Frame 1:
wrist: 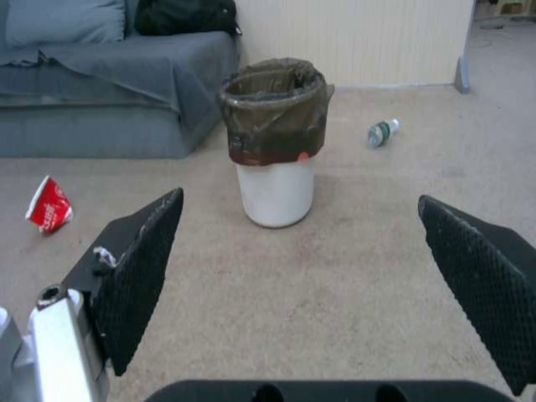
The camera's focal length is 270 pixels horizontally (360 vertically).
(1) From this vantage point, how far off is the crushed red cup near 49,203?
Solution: Roughly 77.8cm.
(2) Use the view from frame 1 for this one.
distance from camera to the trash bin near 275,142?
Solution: That's 58.8cm.
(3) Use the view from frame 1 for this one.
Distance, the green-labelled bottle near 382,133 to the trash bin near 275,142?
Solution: About 53.8cm, straight-line.
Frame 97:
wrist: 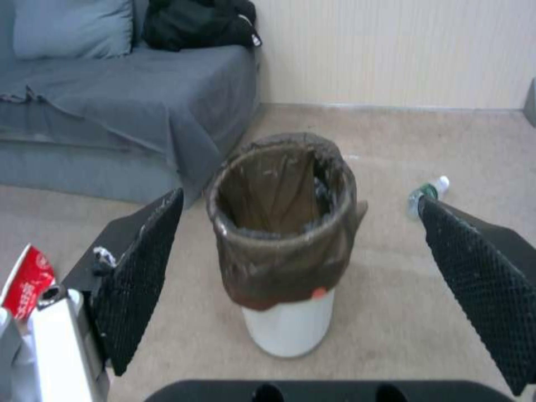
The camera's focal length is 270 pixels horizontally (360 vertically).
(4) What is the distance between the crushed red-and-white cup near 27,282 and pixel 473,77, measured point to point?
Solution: Straight line: 163.9cm.
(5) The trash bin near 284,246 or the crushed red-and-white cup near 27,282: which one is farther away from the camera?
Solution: The more distant is the crushed red-and-white cup.
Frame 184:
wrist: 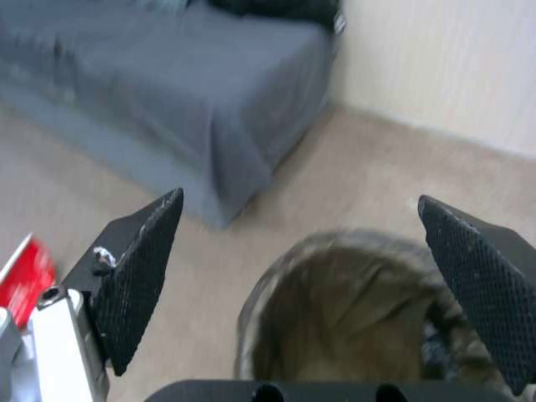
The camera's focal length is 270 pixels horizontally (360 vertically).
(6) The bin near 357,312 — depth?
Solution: Roughly 38.0cm from the viewpoint.
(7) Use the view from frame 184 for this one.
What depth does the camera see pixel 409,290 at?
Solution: That's 31.9cm.
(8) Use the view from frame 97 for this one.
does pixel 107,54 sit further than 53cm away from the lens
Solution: yes
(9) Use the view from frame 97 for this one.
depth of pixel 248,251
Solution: 40.2cm or so.
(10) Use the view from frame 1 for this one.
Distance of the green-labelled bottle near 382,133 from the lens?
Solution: I'd estimate 95.7cm.
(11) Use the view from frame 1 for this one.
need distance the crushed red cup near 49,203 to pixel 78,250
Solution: Roughly 18.8cm in a straight line.
